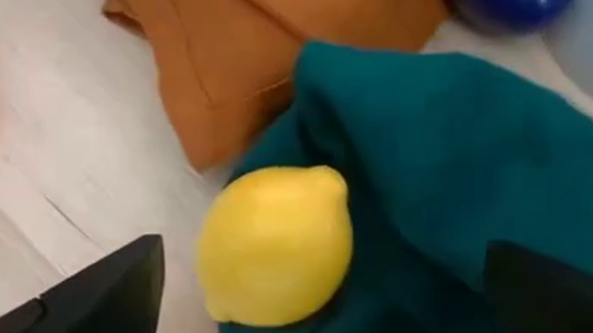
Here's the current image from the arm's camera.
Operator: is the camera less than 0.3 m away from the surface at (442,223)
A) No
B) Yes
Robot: B) Yes
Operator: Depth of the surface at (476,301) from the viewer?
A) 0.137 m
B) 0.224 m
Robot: A) 0.137 m
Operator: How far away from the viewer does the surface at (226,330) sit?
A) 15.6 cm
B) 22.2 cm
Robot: A) 15.6 cm
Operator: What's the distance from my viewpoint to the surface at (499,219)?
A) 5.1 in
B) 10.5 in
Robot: A) 5.1 in
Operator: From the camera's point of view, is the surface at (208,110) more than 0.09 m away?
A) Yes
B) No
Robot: A) Yes
